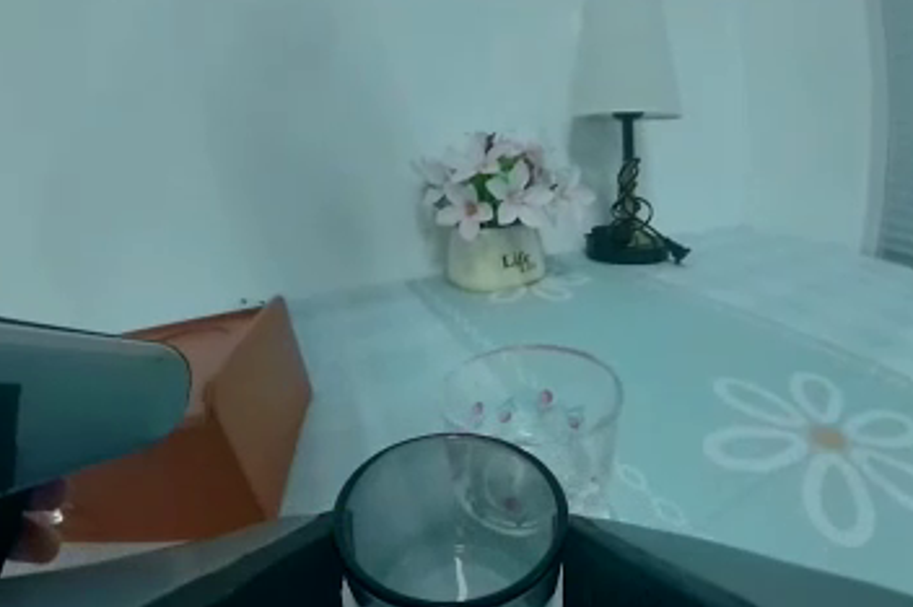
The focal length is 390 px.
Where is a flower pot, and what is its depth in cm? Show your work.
Pixel: (501, 237)
Endpoints: (444, 258), (543, 258)
Apparent size = 543 - 444 = 99 px
Physical size ≈ 12.2 cm
Depth = focal length * physical size / apparent size = 390 * 12.2 / 99 = 48.1 cm
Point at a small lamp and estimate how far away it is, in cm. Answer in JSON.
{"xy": [626, 92], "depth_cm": 44.1}
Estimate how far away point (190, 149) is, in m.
0.41
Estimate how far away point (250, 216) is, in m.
0.46
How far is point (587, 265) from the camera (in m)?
0.54
